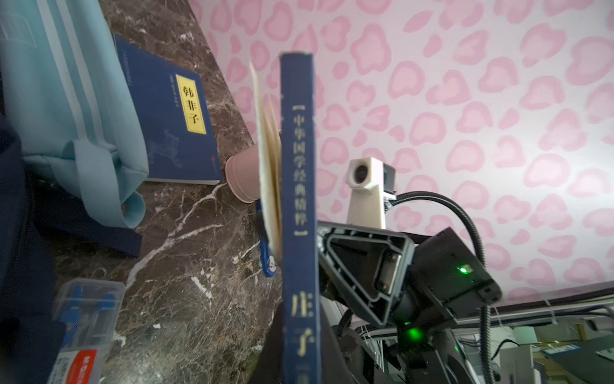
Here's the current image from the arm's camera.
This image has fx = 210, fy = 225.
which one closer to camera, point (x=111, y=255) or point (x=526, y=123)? point (x=111, y=255)
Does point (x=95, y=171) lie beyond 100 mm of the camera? yes
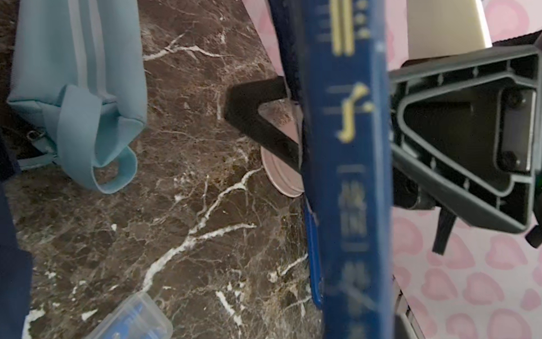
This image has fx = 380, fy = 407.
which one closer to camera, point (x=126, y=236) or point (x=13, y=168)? point (x=13, y=168)
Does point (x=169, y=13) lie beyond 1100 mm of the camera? no
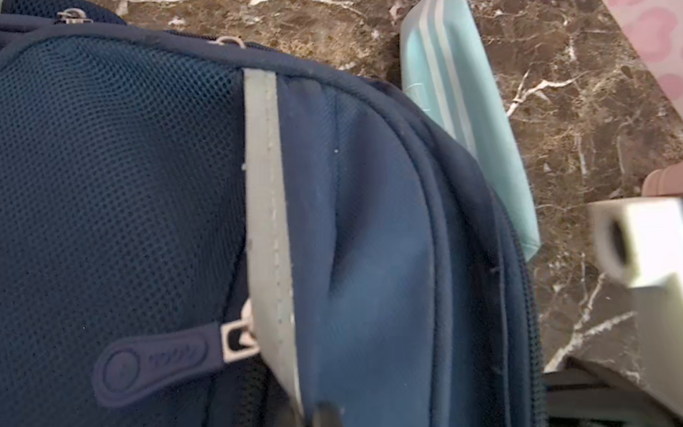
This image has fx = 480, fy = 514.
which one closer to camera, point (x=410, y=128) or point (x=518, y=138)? point (x=410, y=128)
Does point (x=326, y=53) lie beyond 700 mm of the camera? no
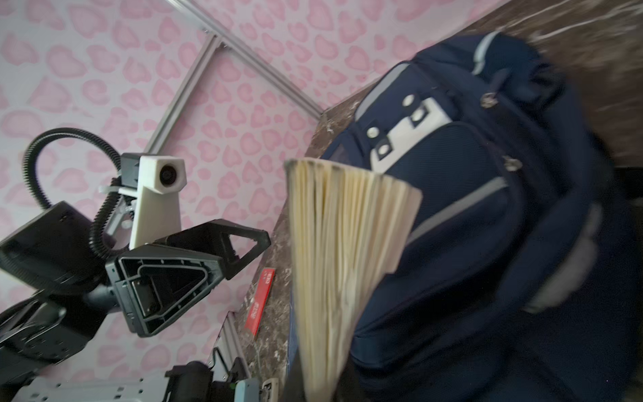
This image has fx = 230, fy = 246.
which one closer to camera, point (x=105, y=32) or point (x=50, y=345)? point (x=50, y=345)
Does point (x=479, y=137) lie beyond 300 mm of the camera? no
